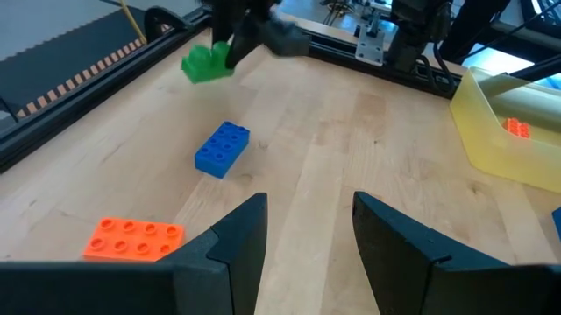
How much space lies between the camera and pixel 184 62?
347 millimetres

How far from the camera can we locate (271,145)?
1.106 ft

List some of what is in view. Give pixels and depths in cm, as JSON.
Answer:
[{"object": "blue block", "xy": [222, 148], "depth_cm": 29.2}, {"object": "orange block", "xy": [132, 240], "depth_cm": 21.1}]

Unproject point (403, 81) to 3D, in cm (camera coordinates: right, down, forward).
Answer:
(21.3, -13.8, 49.9)

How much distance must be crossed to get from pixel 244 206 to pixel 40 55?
7.578ft

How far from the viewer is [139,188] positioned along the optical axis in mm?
264

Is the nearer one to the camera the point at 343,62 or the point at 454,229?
the point at 454,229

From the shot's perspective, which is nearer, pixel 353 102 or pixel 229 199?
pixel 229 199

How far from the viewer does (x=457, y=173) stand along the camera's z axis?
361 millimetres

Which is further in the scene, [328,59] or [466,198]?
[328,59]

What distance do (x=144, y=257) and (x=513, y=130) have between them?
0.51 meters

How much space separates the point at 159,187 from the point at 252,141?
0.381ft

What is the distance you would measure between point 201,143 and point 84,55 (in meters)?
2.03

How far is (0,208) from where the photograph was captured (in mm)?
227

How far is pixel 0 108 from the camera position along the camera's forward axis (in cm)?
136.8

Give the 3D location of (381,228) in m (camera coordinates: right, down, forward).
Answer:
(0.027, 0.019, 0.078)

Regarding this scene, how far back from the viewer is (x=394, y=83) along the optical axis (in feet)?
1.65

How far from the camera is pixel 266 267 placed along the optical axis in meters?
0.23
